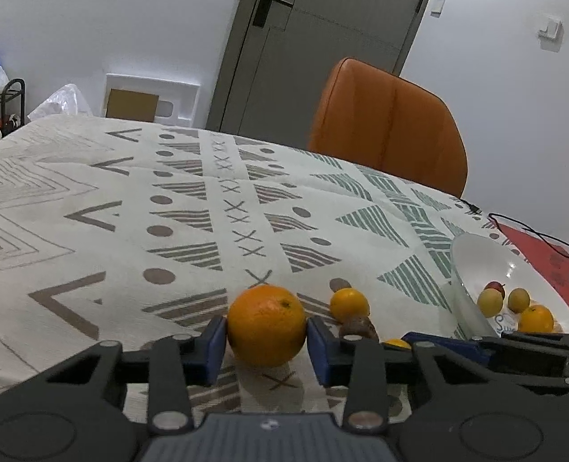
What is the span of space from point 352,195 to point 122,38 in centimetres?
145.2

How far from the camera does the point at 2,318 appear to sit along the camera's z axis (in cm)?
12.2

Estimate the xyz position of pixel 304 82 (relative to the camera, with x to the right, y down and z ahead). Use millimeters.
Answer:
(107, -740, 1540)

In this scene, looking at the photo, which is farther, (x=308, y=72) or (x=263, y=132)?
(x=263, y=132)

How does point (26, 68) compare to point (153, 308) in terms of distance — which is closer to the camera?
point (153, 308)

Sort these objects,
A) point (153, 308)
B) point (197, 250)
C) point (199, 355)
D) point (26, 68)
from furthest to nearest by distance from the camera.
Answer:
1. point (26, 68)
2. point (197, 250)
3. point (153, 308)
4. point (199, 355)

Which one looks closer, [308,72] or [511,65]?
[511,65]

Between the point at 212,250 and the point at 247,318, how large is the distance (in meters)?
0.09

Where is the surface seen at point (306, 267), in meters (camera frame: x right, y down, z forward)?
(0.015, 0.025, 0.234)

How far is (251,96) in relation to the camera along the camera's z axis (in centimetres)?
153.3

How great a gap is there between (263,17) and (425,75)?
2.669 ft

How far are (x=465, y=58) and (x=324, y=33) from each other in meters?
0.68

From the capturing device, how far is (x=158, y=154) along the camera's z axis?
1.061ft

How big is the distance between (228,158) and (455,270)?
0.841 ft

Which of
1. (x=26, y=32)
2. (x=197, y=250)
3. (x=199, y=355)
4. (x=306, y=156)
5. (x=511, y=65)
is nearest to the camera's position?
(x=199, y=355)

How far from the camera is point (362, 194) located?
1.266 ft

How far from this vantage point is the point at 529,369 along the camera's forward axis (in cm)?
13.5

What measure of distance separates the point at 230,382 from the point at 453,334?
17.9 centimetres

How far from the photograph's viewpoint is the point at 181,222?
0.784 feet

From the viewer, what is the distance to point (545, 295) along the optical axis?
29.5 centimetres

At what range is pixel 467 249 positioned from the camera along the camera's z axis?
0.977 ft

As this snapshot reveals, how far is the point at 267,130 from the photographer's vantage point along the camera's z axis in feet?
5.41

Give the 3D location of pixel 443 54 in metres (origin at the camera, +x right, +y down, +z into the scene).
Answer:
(0.745, -0.825, 1.265)
